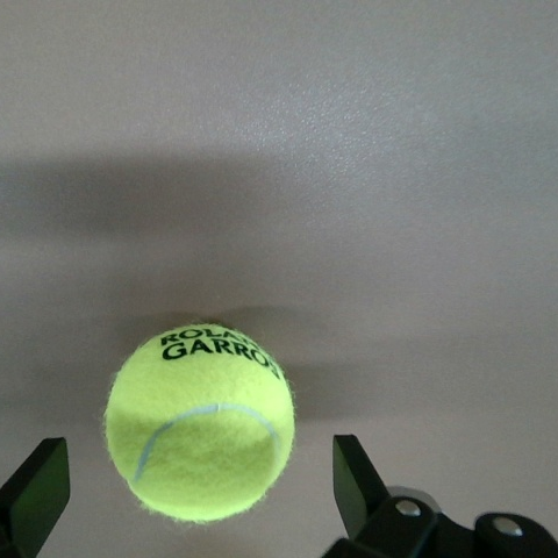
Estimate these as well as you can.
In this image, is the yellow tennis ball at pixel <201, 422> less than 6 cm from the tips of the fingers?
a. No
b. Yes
b. Yes
